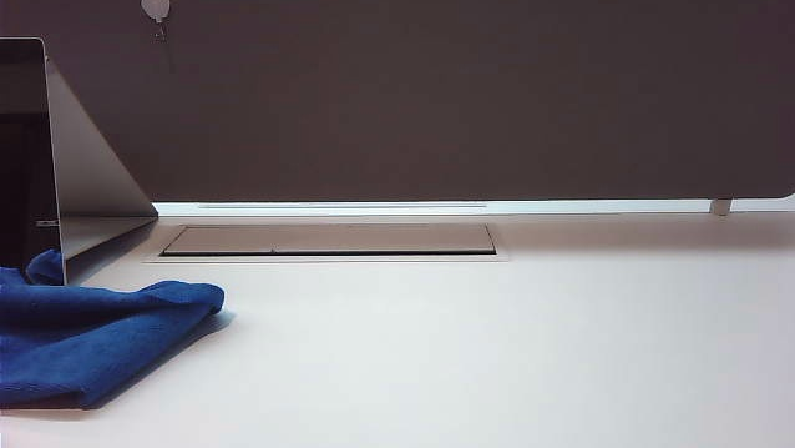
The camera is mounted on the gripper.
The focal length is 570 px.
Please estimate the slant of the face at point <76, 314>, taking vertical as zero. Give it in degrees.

16°

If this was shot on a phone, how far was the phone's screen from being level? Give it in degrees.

70°

